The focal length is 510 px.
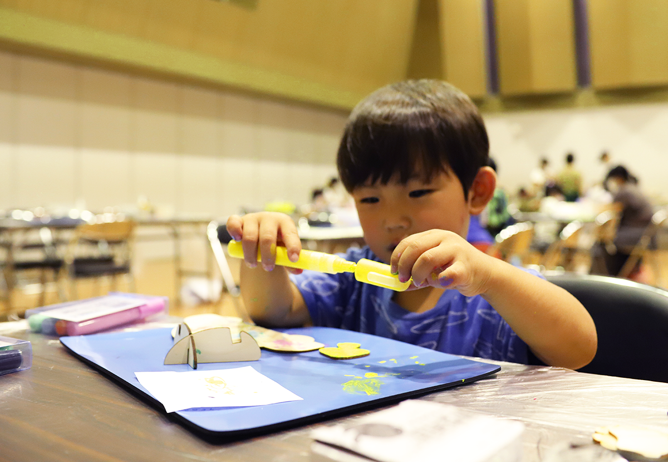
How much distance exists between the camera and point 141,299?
90 centimetres

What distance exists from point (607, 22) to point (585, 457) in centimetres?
920

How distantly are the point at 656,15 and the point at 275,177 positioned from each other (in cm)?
620

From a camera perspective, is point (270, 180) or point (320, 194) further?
point (270, 180)

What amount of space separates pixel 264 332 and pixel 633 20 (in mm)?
9002

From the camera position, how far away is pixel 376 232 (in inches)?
33.0

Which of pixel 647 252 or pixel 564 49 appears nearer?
pixel 647 252

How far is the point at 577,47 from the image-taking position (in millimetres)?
8250

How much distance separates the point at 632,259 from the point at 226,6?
17.6 feet

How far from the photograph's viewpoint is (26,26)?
4.91 meters

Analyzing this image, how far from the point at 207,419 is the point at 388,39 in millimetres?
8935

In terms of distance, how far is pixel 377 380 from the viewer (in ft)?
1.67

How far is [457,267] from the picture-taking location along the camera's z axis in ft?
1.82

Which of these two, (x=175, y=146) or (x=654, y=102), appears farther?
(x=654, y=102)

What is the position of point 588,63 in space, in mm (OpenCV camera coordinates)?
(4108, -2703, 8281)

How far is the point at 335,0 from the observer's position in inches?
292

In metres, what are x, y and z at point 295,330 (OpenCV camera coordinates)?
(-0.06, 0.15, 0.78)

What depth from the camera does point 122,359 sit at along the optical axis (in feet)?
1.92

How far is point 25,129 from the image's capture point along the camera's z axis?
5.46 meters

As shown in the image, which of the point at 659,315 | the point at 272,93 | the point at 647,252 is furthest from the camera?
the point at 272,93

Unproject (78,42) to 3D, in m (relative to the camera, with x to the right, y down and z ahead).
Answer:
(-2.64, -1.95, 5.31)

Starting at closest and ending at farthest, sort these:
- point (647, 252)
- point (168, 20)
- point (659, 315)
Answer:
point (659, 315), point (647, 252), point (168, 20)

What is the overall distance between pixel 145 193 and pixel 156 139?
725 millimetres
